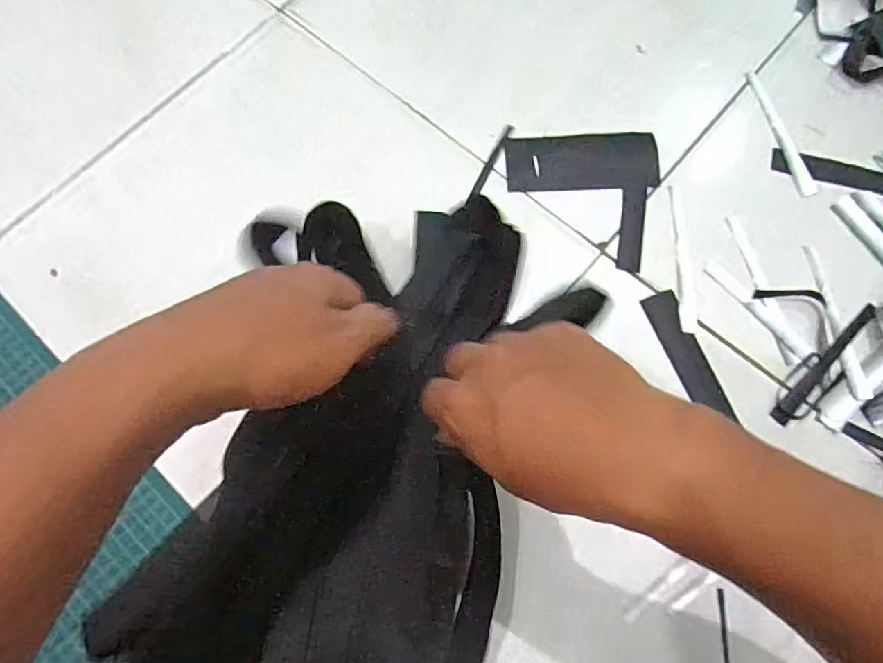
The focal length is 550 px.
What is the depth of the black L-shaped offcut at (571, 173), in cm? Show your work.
Edge pixels: (506, 181), (659, 181)
Real size: about 14.1 cm
Size in pixels = 659 - 506 = 153 px
Distance = focal length * real size / size in pixels = 550 * 14.1 / 153 = 50.7 cm
